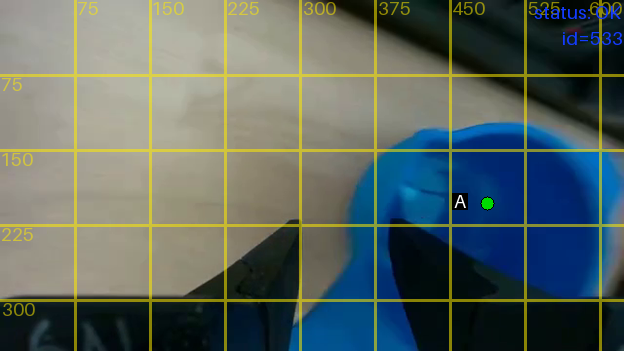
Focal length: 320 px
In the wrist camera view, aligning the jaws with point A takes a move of 0.05 metres to the right and 0.01 metres up.
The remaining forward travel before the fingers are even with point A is 0.01 metres.
